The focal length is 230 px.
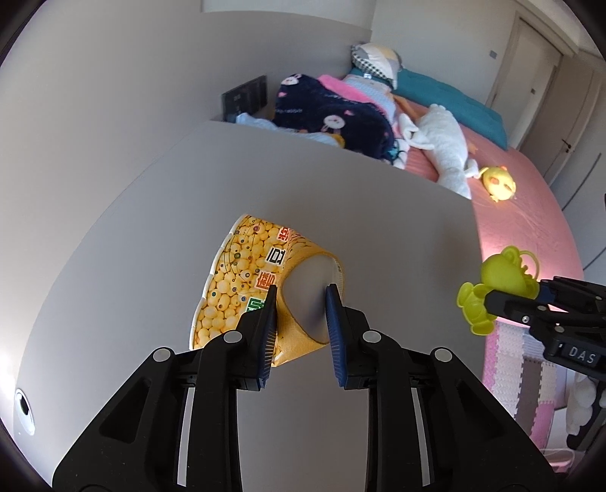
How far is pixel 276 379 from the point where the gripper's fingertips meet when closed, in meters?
0.079

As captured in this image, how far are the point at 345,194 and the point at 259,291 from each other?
187 millimetres

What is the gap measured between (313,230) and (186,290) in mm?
141

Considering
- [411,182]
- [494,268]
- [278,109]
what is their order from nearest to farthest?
[494,268] → [411,182] → [278,109]

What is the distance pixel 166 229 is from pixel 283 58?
59.3 cm

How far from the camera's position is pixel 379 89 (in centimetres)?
115.3

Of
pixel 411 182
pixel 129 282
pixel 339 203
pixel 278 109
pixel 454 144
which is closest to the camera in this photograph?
pixel 129 282

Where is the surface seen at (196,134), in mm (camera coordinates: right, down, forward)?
(-186, -184, 345)

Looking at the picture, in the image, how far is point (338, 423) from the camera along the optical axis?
13.8 centimetres

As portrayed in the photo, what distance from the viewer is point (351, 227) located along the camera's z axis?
0.827 feet

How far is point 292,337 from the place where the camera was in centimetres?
10.3

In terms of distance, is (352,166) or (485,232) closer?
(352,166)

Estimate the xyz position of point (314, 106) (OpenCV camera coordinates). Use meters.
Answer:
(0.025, -0.311, 0.480)

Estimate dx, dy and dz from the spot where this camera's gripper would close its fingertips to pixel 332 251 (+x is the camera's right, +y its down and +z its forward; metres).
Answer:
(0.028, -0.024, 0.100)

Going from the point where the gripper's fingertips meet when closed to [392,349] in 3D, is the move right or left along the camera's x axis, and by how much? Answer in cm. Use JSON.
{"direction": "right", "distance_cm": 3.0}

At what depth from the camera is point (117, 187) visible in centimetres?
24.4

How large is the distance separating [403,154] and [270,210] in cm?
71.4

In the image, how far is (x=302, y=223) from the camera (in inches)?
9.80

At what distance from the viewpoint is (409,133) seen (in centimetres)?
83.8

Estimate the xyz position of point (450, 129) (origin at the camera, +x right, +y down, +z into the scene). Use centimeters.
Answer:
(65.7, -50.0, 81.3)

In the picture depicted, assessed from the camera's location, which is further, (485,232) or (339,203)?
(485,232)

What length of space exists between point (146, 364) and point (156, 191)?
0.885 ft

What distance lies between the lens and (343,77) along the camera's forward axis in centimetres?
128.1

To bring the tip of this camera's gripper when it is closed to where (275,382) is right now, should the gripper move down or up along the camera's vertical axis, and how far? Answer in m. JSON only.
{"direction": "down", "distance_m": 0.074}

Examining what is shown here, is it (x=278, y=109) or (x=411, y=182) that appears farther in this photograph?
(x=278, y=109)

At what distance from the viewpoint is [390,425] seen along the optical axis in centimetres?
4.2

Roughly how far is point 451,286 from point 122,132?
45.1 cm
